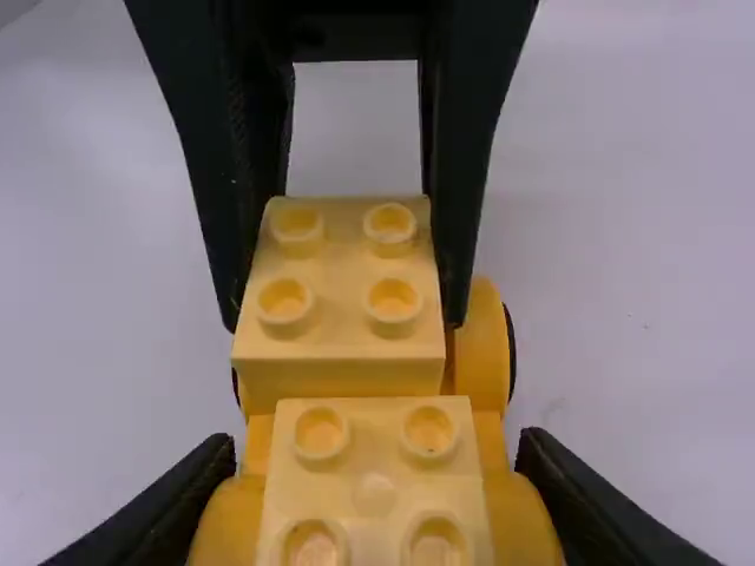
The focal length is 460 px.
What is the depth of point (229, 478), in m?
0.078
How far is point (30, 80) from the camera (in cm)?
24.8
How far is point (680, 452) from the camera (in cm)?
11.0
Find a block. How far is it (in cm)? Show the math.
Pixel: (342, 318)
Edges: (242, 308), (438, 286)
Span in the image = √((438 - 242)² + (308 - 286)²) = 197 px
Real span ≈ 3.3 cm
Distance from the camera = focal length · real span / span in the image = 460 · 3.3 / 197 = 7.7 cm
